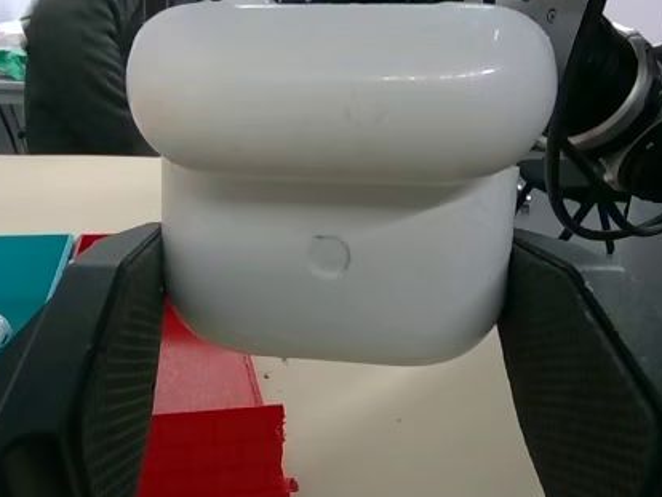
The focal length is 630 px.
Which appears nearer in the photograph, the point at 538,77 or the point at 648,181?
the point at 538,77

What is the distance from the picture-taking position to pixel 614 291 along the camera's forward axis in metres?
0.075

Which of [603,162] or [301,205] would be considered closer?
[301,205]

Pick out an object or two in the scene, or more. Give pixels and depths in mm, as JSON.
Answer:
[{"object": "white case", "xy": [338, 195], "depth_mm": 84}]

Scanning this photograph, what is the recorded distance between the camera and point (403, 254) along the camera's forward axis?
0.086 m

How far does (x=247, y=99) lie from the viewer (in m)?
0.075

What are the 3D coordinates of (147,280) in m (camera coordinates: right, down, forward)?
(-0.026, 0.004, 0.088)

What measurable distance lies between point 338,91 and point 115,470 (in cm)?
5.0

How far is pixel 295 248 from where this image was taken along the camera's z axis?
0.286ft

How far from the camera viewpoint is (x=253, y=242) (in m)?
0.087

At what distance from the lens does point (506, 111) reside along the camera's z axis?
0.244 feet

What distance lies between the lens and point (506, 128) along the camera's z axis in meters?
0.075

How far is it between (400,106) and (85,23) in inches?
35.00

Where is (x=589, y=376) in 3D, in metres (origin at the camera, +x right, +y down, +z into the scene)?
(0.028, 0.014, 0.070)

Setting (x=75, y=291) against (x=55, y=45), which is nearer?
(x=75, y=291)

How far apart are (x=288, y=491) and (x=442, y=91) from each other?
0.167 m

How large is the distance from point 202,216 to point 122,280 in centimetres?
1.5

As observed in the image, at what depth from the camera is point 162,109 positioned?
78mm
